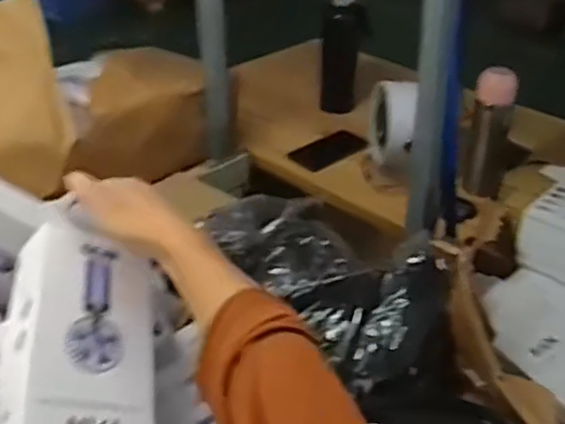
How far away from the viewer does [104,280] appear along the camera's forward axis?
1.877 feet

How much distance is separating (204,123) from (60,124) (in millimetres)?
271

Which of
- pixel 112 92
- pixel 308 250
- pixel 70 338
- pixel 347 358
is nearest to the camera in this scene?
pixel 70 338

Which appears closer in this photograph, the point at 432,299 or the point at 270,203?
the point at 432,299

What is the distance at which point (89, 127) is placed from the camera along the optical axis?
1006 millimetres

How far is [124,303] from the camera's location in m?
0.573

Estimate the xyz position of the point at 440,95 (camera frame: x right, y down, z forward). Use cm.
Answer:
(19.3, -14.2, 79.5)

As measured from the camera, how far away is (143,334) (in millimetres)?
564

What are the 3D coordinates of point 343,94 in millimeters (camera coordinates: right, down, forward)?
(128, -245, 1364)

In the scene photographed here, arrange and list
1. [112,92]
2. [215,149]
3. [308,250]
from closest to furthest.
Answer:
1. [308,250]
2. [112,92]
3. [215,149]

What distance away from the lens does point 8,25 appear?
2.998 ft

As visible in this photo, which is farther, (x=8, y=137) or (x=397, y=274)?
(x=8, y=137)

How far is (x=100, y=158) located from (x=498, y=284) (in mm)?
618

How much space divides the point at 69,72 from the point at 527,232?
835mm

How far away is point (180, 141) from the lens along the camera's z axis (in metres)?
1.127

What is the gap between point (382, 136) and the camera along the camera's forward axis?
3.662 ft

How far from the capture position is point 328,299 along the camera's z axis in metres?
0.757

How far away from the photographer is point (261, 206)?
2.820 ft

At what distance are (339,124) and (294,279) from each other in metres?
0.658

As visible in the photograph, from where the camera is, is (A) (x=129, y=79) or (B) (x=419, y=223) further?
(A) (x=129, y=79)

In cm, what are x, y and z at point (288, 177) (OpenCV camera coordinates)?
(1.2, -6.4, 121.0)

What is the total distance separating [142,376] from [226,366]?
0.168 meters

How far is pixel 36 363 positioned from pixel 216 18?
675 millimetres
